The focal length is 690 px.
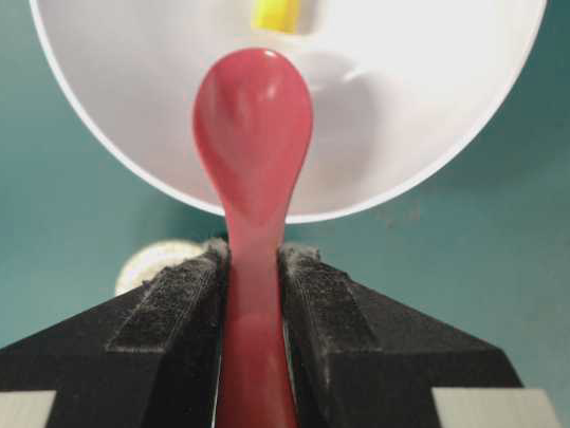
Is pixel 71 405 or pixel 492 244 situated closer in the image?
pixel 71 405

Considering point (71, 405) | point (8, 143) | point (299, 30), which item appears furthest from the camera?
point (8, 143)

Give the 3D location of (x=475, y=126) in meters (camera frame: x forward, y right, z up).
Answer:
(0.204, 0.056, 0.026)

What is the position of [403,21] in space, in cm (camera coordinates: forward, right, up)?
(23.5, 4.0, 6.5)

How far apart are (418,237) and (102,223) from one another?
0.141 metres

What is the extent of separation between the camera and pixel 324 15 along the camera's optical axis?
244mm

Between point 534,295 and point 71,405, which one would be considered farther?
point 534,295

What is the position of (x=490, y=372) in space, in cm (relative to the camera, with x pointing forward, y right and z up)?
(8.2, 2.4, -1.9)

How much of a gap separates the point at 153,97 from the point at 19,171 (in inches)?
4.38

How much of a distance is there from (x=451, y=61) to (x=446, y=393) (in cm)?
16.3

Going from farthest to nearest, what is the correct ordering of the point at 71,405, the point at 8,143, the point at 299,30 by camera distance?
the point at 8,143, the point at 299,30, the point at 71,405

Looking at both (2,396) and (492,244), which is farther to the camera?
(492,244)

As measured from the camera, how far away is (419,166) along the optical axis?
0.696 ft

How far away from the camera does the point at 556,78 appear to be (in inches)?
9.59

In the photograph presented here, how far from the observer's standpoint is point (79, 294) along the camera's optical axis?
32.9 centimetres

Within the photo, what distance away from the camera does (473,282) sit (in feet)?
0.877

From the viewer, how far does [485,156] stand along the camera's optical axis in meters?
0.256

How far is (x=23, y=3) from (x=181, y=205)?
103 millimetres

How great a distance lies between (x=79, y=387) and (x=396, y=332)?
4.2 centimetres

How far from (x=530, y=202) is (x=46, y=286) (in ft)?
0.733

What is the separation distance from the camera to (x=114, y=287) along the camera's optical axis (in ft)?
1.059

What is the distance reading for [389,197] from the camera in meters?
0.207

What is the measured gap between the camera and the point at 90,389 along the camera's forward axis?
7.7cm
